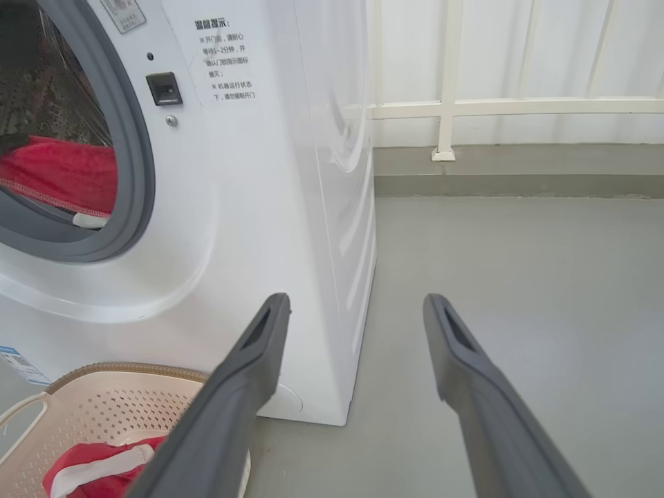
Question: Estimate the camera's range to the surface at (188, 277). I need it in meters.
Answer: 0.343 metres

Question: Of the surface at (641, 422) and the surface at (105, 156), is the latter farther from the camera? True or false?
Answer: false

Question: Tell me: the washing machine seen at (236, 207) or the surface at (232, 402), which is nearer the camera?
Answer: the surface at (232, 402)

Question: Using depth, how far is the washing machine seen at (236, 207) from the surface at (659, 68)? I need it in meters.
Answer: 1.174 metres

